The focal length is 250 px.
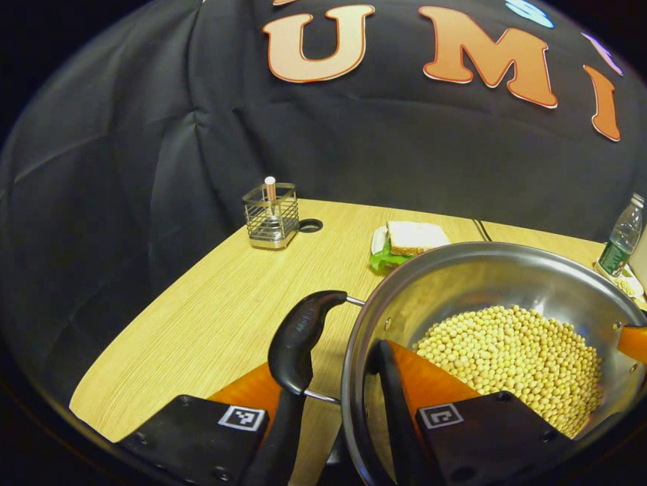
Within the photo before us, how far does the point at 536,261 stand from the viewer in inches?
5.97

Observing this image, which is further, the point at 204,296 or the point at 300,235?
the point at 300,235

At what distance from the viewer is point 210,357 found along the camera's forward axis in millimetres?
203

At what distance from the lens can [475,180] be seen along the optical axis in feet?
1.435

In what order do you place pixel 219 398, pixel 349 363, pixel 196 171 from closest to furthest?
1. pixel 219 398
2. pixel 349 363
3. pixel 196 171

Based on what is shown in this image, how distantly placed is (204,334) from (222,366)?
0.180 ft

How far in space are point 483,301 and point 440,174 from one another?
1.276ft

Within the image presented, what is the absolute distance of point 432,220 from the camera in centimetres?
49.0

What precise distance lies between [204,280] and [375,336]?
0.284m

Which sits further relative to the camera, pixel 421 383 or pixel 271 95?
pixel 271 95

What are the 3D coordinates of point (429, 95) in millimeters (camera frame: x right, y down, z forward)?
(210, -343, 360)

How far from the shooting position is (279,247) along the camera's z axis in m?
0.384

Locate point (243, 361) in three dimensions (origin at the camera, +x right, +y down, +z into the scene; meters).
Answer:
(-0.083, 0.136, 0.204)

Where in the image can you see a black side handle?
(297, 341)

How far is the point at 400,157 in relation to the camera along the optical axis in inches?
18.75

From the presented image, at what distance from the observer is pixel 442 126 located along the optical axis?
1.290 feet

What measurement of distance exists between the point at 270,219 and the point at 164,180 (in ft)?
1.122

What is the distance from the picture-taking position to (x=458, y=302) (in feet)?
0.586
